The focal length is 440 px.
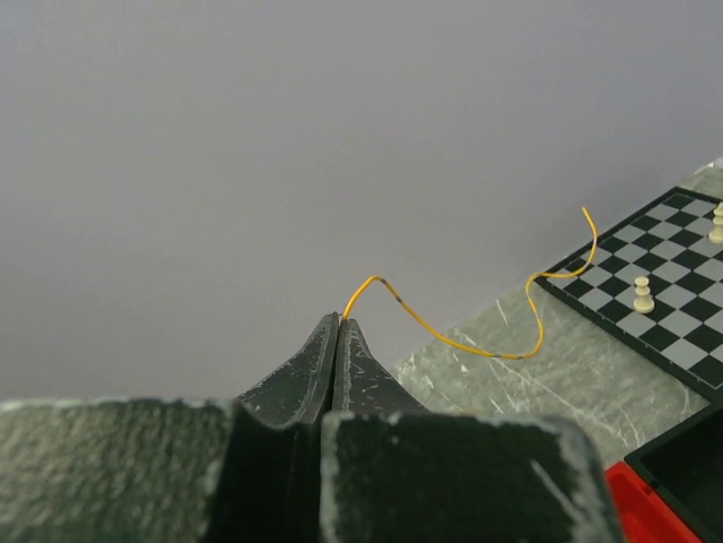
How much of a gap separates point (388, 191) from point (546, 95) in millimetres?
273

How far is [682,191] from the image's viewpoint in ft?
2.50

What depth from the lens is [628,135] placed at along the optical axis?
2.364ft

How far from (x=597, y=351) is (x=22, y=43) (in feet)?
2.54

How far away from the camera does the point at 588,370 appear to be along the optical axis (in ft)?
2.02

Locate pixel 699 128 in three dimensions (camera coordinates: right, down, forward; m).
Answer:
(0.594, -0.255, 0.765)

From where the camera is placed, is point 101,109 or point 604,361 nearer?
point 101,109

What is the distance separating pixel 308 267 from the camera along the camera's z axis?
0.64 m

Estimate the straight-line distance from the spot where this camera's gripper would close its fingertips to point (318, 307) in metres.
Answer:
0.53

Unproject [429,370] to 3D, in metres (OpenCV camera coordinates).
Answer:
(0.116, 0.159, 0.732)

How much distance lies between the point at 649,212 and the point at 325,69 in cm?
60.7

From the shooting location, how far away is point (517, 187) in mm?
696

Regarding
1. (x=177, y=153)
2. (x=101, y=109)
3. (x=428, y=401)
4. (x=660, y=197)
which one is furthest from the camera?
(x=660, y=197)

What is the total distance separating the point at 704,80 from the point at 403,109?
53.8 centimetres

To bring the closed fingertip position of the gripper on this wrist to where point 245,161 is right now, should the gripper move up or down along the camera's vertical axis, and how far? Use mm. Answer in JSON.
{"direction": "up", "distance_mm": 157}

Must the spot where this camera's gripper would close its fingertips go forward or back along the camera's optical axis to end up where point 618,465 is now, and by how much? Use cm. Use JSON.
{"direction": "forward", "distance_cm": 29.1}

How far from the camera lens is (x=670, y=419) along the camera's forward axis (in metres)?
0.53

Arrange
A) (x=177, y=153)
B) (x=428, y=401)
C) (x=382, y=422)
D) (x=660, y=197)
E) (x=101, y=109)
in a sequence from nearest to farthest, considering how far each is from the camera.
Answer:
(x=382, y=422), (x=101, y=109), (x=177, y=153), (x=428, y=401), (x=660, y=197)

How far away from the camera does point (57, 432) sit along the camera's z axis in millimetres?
33

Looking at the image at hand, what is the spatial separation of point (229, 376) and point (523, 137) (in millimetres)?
575

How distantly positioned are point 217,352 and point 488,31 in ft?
1.91

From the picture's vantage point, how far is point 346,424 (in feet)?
0.11

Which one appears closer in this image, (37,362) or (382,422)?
(382,422)

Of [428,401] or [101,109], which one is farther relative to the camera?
[428,401]

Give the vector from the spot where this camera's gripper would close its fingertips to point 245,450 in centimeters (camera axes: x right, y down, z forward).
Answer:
(-0.4, -0.2, -11.0)

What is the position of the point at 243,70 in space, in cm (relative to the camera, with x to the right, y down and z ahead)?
(-13.2, -23.0, 49.8)

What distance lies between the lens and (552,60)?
2.025ft
